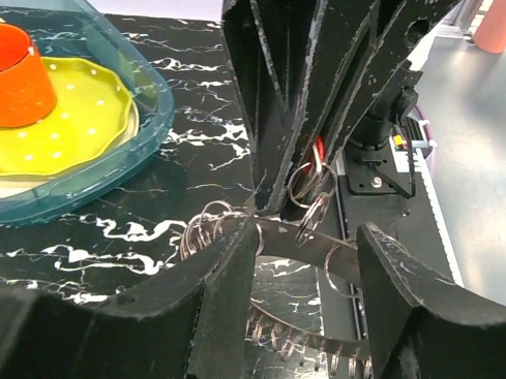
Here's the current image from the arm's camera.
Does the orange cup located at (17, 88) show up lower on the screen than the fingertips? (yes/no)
no
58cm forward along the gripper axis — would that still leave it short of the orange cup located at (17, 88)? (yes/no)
no
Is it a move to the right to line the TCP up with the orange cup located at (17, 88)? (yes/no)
no
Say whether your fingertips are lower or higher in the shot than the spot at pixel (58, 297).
higher
